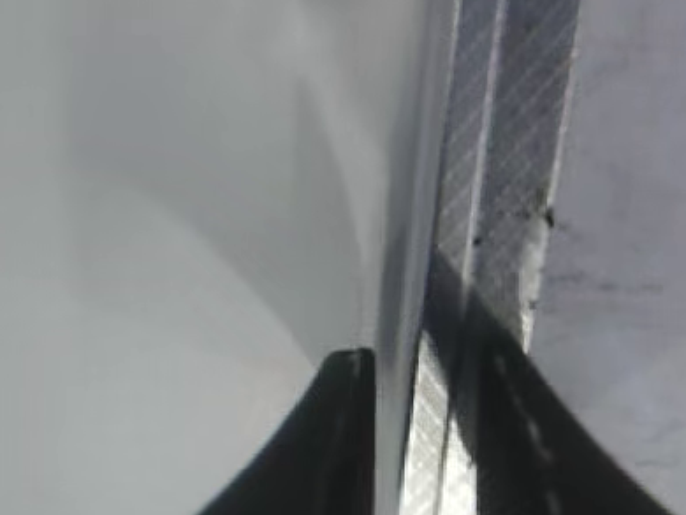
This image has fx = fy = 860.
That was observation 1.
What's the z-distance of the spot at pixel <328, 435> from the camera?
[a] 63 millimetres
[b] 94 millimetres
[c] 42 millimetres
b

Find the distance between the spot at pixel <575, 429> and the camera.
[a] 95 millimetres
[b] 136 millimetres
a

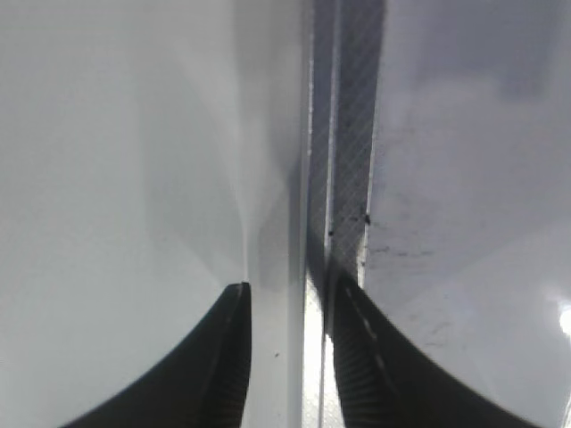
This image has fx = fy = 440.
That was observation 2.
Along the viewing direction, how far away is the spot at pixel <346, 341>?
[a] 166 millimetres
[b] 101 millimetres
b

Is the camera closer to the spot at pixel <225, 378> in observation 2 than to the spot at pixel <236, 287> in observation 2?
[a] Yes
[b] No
a

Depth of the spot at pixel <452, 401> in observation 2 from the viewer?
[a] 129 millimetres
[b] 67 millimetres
b

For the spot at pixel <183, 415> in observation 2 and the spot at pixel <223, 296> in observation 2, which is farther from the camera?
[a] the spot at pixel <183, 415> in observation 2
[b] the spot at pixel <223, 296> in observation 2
b

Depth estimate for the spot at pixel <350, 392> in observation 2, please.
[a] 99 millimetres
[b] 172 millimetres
a

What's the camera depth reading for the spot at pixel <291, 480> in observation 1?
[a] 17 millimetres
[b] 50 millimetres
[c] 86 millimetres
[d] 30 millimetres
c

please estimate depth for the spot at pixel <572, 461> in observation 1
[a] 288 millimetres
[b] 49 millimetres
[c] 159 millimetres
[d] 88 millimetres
d

